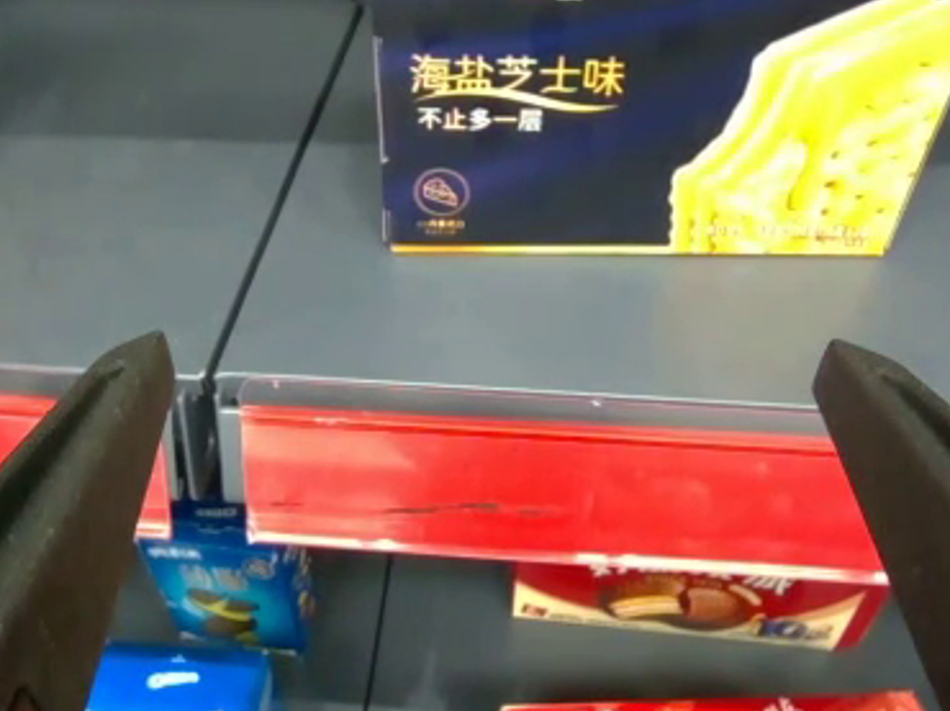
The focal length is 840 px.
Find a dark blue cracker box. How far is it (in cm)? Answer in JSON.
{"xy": [234, 583], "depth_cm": 55.1}
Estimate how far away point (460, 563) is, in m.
0.653
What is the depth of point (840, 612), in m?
0.570
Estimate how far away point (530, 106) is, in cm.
23.3
